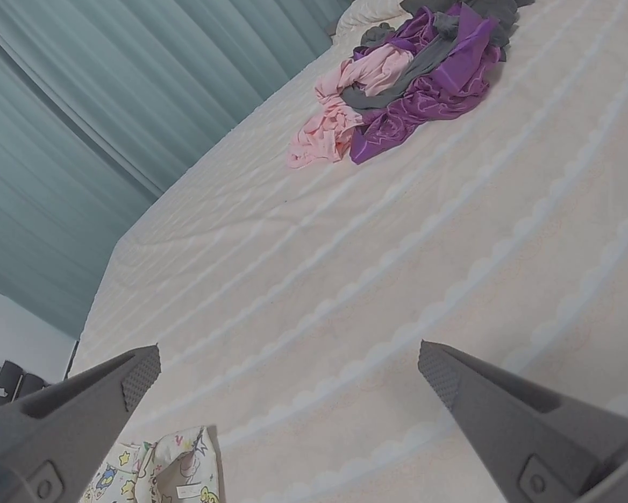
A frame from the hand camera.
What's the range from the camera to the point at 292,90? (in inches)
I'd say 38.0 in.

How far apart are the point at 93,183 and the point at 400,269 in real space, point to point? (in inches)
roughly 70.0 in

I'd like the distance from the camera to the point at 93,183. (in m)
Approximately 1.316 m.

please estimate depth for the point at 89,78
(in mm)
It's roughly 985 mm from the lens.

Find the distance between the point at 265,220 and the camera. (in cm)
It's 48.2 cm away.

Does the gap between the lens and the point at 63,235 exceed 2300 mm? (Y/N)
N

